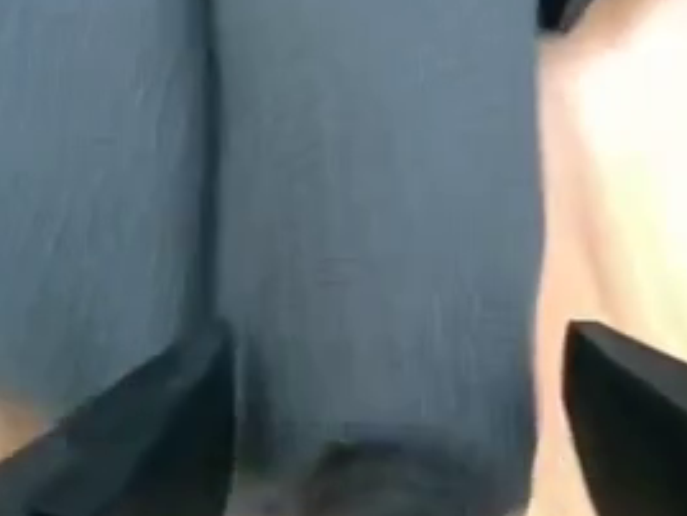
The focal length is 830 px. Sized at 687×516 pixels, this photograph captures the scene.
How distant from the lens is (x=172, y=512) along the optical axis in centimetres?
7.6

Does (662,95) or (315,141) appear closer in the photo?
(315,141)

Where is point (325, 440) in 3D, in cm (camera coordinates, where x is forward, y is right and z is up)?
(9.9, -0.2, -2.2)

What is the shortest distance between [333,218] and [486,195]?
22mm

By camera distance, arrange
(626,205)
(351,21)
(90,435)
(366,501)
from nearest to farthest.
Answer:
(90,435)
(366,501)
(351,21)
(626,205)

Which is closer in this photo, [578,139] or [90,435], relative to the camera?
[90,435]

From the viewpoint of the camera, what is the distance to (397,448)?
100mm

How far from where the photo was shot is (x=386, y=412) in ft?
0.329

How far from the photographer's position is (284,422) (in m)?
0.101

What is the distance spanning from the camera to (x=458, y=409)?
102 mm

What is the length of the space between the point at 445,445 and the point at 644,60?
12.7 centimetres

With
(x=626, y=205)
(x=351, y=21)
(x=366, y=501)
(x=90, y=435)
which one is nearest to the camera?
(x=90, y=435)

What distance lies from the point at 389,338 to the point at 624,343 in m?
0.028

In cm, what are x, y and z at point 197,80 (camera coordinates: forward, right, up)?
(14.2, -2.5, 3.1)

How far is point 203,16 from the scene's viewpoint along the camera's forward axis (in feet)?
0.477

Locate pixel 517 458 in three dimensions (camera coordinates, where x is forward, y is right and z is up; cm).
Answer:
(10.4, 2.1, -2.5)

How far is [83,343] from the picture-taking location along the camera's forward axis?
126 mm

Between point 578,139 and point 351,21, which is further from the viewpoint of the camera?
point 578,139

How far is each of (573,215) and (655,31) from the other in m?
0.058

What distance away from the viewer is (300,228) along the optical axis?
0.365ft

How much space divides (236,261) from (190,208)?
0.025m

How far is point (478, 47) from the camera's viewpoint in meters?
0.124
